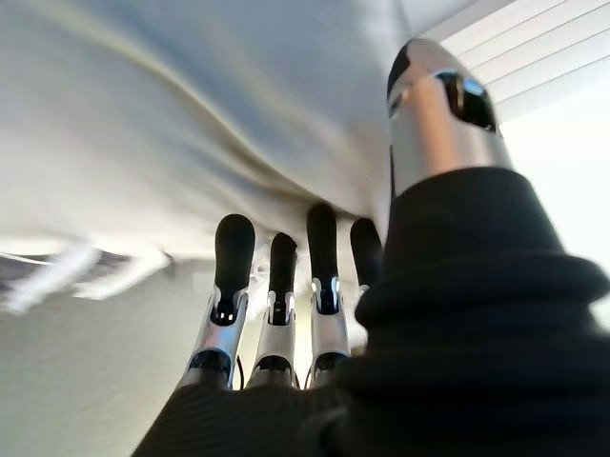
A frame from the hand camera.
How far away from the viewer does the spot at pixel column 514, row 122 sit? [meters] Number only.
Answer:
1.290
